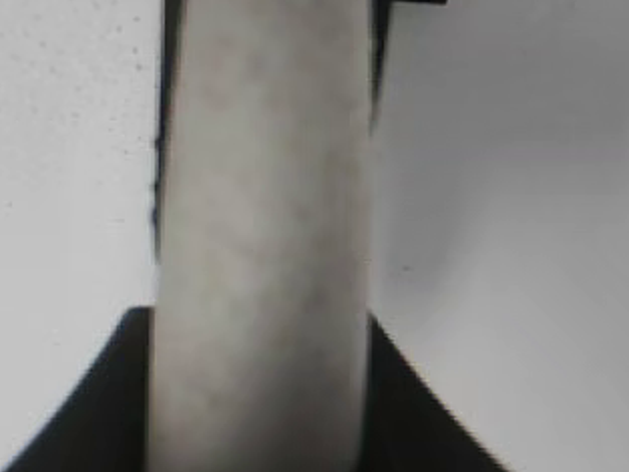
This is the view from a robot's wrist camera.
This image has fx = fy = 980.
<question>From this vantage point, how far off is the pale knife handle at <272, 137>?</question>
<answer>0.081 meters</answer>
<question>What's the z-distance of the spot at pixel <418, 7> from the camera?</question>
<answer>0.202 meters</answer>
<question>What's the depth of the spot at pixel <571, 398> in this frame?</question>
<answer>0.255 meters</answer>
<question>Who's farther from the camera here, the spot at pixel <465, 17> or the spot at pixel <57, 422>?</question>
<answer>the spot at pixel <465, 17></answer>
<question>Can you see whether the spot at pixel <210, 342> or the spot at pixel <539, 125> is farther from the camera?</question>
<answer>the spot at pixel <539, 125></answer>
